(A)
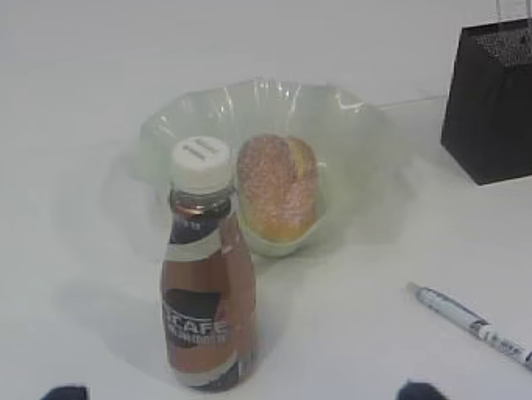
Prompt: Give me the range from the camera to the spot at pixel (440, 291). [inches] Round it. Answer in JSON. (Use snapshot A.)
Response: {"answer_in": 22}

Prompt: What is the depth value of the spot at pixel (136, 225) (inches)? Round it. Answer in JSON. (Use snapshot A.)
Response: {"answer_in": 24}

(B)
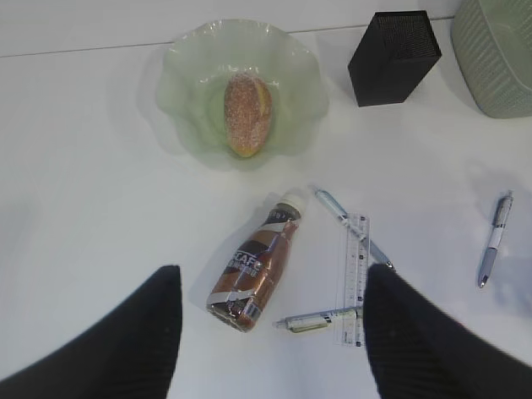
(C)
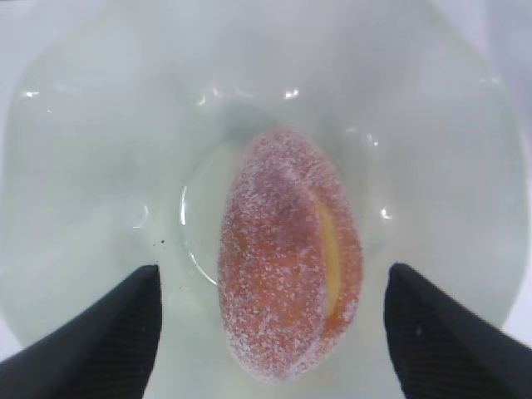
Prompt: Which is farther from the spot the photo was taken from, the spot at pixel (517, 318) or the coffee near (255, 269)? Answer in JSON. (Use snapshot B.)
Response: {"answer": "spot at pixel (517, 318)"}

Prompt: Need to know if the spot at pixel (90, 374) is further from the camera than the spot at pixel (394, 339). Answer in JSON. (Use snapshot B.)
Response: {"answer": false}

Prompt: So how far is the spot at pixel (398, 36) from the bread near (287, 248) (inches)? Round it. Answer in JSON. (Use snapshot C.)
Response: {"answer_in": 4}

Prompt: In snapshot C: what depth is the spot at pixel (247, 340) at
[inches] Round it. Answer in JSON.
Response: {"answer_in": 7}

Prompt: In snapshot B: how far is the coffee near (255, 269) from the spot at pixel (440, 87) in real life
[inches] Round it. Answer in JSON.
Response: {"answer_in": 16}

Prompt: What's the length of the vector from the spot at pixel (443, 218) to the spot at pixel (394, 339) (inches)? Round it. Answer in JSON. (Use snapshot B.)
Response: {"answer_in": 20}

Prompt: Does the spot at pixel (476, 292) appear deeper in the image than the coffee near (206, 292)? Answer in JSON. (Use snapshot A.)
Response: {"answer": true}

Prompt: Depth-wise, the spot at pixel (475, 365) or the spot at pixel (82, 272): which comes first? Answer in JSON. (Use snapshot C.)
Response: {"answer": "spot at pixel (475, 365)"}

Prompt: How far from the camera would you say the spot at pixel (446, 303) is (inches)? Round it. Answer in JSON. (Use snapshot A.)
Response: {"answer_in": 21}

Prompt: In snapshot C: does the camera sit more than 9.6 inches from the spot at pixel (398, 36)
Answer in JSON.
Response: {"answer": false}

